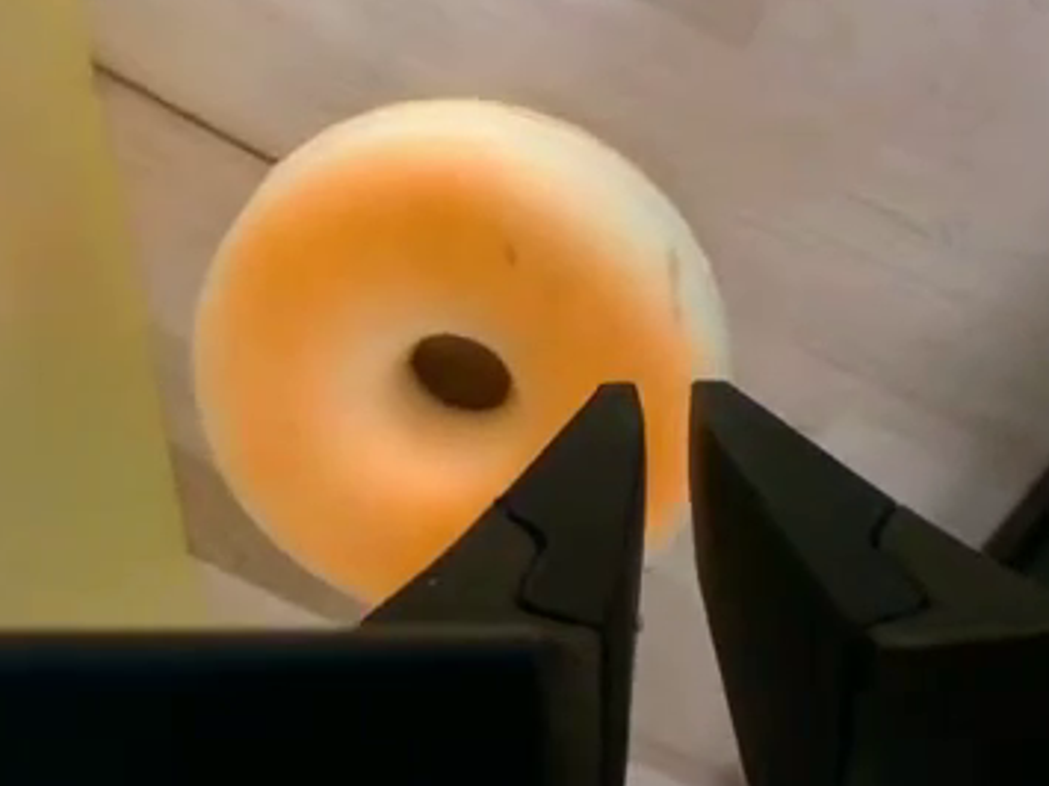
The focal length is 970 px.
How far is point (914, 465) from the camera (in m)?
0.17
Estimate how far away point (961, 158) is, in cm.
15.0
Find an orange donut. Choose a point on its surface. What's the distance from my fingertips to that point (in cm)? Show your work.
Where the fingertips would meet: pixel (685, 439), depth ≈ 10.9 cm
Orange donut: pixel (424, 350), depth ≈ 15.0 cm
Forward = object depth - fingertip depth = 15.0 - 10.9 = 4.1 cm
Right of the fingertips ≈ -3.7 cm
Down from the fingertips ≈ -0.7 cm
Straight-line distance = sqrt(forward^2 + right^2 + down^2) = sqrt(4.1^2 + (-3.7)^2 + (-0.7)^2) = 5.6 cm
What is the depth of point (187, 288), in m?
0.17
